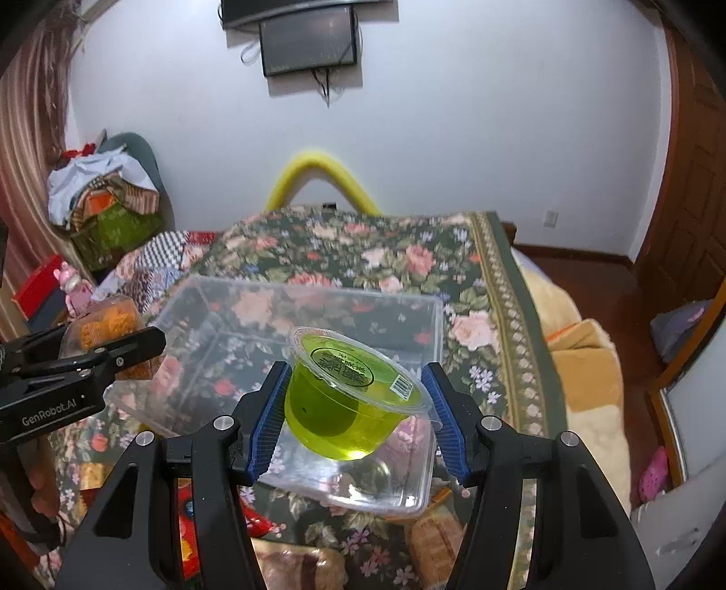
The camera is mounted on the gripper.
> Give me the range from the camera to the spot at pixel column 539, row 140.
Around 94.3 centimeters.
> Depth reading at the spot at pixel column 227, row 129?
The camera is 103.4 centimeters from the spot at pixel column 227, row 129.
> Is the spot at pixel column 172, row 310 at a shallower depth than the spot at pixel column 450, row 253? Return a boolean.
true
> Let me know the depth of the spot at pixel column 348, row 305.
I'd say 23.4 centimeters.
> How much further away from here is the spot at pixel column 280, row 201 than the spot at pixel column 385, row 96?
It's 34.2 centimeters farther away.
